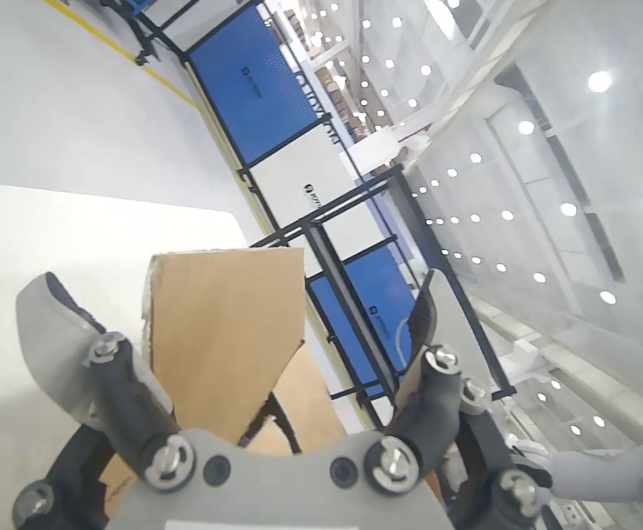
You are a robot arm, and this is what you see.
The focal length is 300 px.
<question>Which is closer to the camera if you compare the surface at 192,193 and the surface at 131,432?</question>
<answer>the surface at 131,432</answer>
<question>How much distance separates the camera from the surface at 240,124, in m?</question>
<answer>roughly 3.23 m</answer>
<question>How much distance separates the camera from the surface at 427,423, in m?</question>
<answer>roughly 0.07 m</answer>
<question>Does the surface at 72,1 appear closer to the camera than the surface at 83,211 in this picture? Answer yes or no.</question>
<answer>no</answer>
